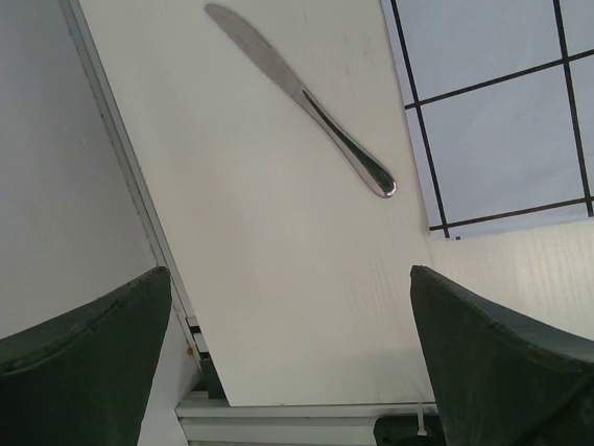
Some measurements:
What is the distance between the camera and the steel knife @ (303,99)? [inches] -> 11 inches
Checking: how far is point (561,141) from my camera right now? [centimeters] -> 24 centimeters
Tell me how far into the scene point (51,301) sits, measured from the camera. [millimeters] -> 336 millimeters
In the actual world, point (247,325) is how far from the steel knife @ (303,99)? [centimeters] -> 20 centimeters
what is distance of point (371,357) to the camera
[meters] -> 0.33 meters
